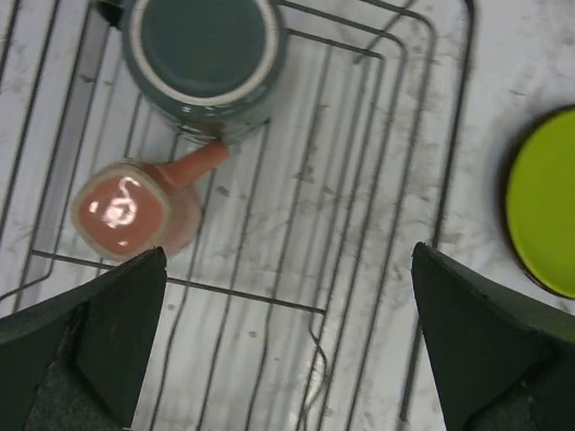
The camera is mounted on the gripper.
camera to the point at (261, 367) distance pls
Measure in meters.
Maybe 0.329m.
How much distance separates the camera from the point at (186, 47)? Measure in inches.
Roughly 8.2in from the viewpoint.
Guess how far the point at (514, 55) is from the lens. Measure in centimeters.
Depth: 34.9cm.
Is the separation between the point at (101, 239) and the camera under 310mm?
yes
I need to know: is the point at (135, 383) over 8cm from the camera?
yes
